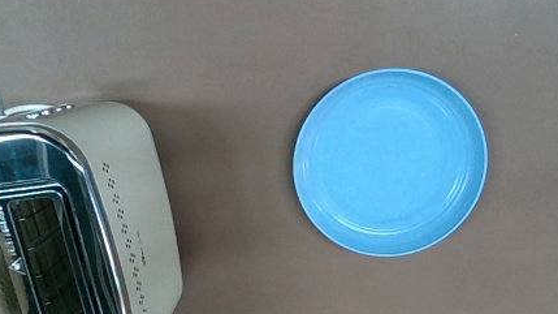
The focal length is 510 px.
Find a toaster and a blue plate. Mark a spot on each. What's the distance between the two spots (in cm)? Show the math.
Toaster: pixel (65, 177), depth ~ 37.1 cm
Blue plate: pixel (389, 159), depth ~ 53.4 cm
Gap across the image ~ 27.5 cm
Depth gap = 53.4 - 37.1 = 16.3 cm
Total distance = sqrt(gap across the image**2 + depth gap**2) = sqrt(27.5**2 + 16.3**2) = 32.0 cm
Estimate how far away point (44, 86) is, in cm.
53.2
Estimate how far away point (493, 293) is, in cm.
58.5
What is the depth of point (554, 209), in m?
0.553
